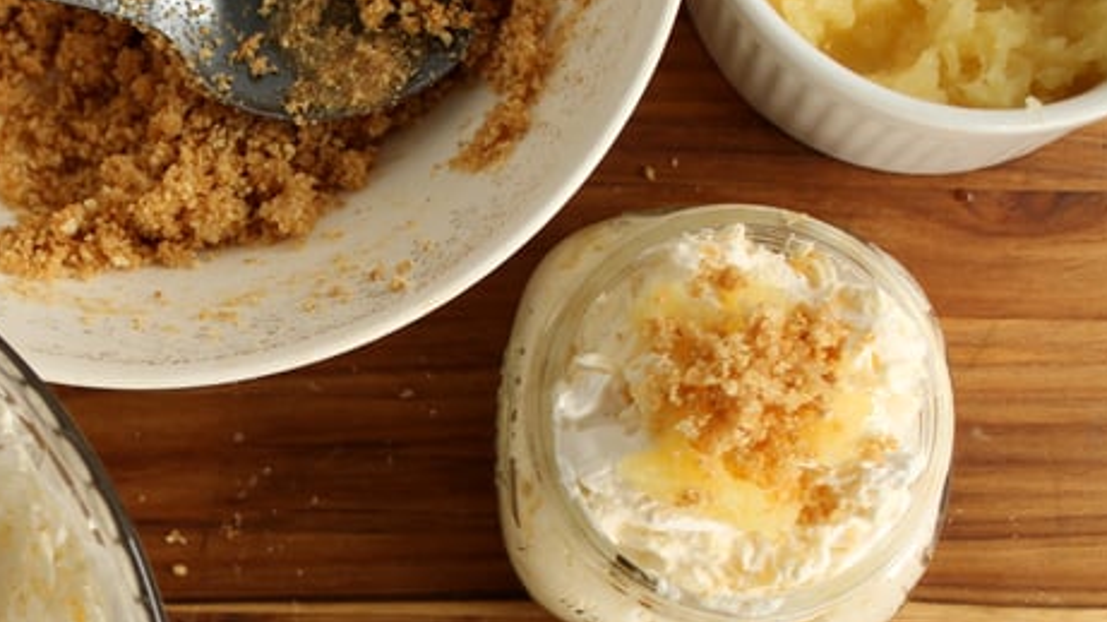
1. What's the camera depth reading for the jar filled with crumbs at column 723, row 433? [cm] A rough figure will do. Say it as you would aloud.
forty-six centimetres
